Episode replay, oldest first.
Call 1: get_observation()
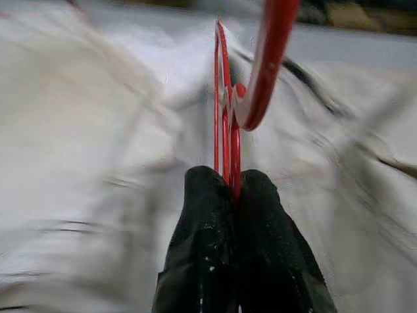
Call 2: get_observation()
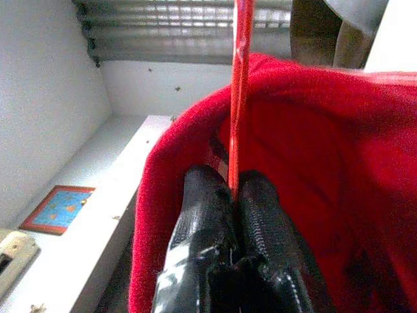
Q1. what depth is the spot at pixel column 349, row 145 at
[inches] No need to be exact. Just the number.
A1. 5

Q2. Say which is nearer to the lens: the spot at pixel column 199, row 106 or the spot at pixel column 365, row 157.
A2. spot at pixel column 199, row 106

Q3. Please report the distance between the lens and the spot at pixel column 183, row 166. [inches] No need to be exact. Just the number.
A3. 4

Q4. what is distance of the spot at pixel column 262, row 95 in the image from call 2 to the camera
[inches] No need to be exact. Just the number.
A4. 4

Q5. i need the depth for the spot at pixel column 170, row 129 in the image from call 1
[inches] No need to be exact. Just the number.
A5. 10

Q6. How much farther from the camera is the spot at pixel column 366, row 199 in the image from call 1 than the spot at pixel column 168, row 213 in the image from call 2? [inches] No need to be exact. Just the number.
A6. 4

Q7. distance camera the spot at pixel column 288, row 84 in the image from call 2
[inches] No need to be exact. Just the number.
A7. 4

